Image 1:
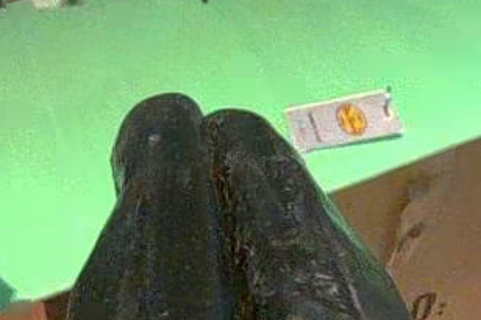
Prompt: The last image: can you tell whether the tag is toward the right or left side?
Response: Right

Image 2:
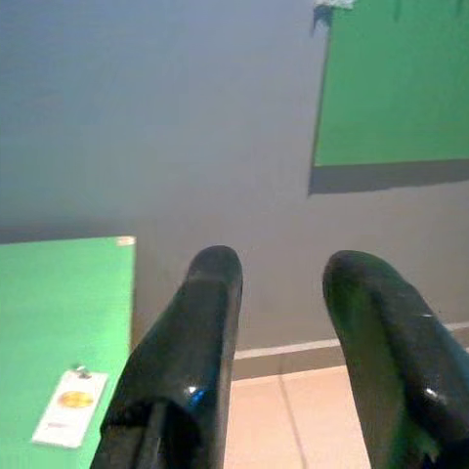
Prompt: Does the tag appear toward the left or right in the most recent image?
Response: Left

